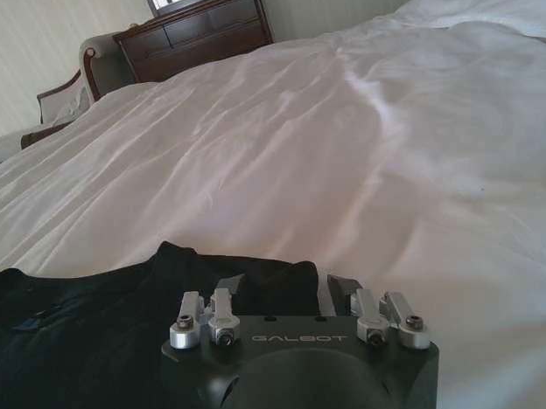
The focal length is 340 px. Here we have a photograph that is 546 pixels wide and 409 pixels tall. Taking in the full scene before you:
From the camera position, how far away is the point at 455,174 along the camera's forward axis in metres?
0.281

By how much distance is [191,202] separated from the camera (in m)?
0.366

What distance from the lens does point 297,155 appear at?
38.5 centimetres

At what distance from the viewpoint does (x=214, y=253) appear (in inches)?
11.22

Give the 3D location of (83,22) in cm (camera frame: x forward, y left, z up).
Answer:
(297.4, 164.9, 159.0)

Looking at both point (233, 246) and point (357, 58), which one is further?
point (357, 58)

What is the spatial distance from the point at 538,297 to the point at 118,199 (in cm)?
41.7

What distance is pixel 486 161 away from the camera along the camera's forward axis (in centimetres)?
27.9

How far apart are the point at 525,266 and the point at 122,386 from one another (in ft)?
0.777

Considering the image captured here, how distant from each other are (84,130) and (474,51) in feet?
2.947

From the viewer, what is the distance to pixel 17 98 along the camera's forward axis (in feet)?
10.821

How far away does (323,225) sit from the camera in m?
0.284

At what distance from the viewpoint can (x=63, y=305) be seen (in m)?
0.266

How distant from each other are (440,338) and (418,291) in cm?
3.3

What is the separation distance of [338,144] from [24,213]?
45.6 centimetres

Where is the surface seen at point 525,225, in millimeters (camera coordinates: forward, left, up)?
(210, -155, -13)

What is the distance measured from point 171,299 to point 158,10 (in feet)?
10.652

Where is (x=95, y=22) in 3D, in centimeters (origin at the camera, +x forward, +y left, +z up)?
(297.3, 154.1, 158.9)

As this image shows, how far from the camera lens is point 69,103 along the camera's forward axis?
9.111ft

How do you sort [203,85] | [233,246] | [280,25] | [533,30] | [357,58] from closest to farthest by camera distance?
[233,246] < [533,30] < [357,58] < [203,85] < [280,25]

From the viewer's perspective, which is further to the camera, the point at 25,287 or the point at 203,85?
the point at 203,85

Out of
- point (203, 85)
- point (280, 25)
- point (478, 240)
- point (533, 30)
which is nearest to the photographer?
point (478, 240)

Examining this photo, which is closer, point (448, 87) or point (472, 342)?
point (472, 342)
